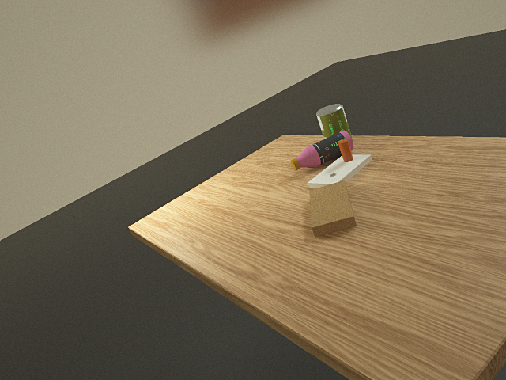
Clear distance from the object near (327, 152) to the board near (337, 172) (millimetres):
15
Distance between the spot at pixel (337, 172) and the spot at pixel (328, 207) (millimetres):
183
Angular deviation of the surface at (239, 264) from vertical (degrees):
90
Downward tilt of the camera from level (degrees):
21
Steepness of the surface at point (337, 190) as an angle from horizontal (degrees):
0
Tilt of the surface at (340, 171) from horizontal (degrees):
1
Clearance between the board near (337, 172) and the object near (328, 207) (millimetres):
8
